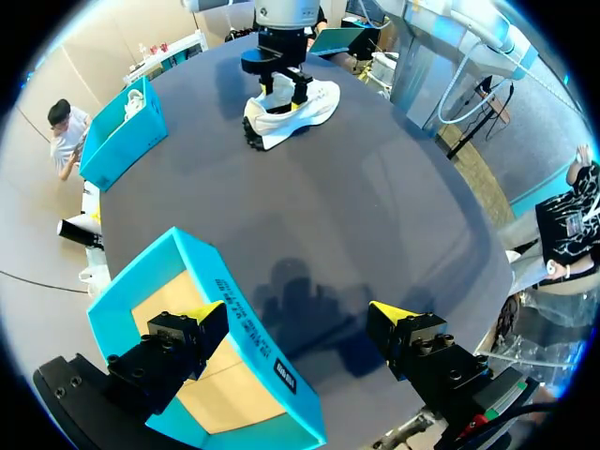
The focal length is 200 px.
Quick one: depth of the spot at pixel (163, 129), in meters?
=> 0.438
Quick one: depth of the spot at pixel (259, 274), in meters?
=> 0.353
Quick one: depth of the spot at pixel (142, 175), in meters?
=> 0.423
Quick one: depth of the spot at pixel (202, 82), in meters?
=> 0.543
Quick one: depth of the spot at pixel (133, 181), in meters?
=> 0.419
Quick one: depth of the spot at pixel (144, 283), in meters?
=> 0.274
